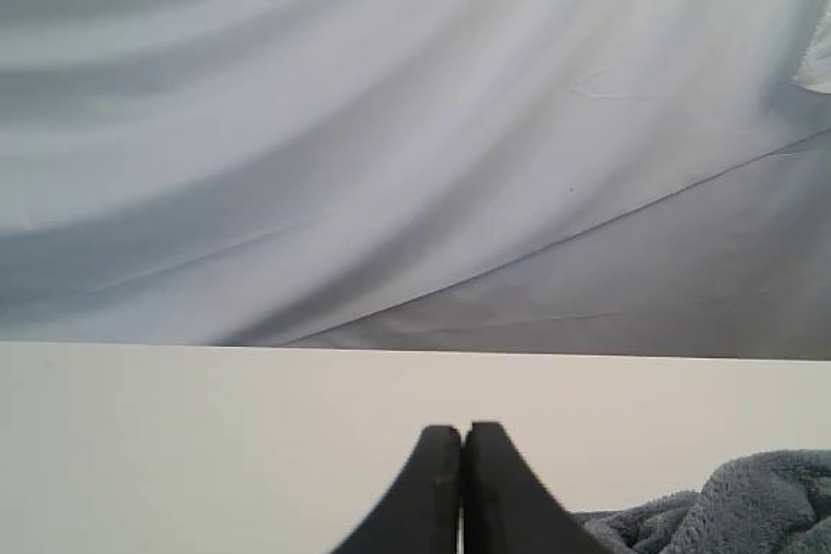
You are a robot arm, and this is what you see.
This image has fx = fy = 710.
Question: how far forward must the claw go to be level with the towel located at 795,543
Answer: 6.1 cm more.

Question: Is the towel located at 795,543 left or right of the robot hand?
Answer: Should be right.

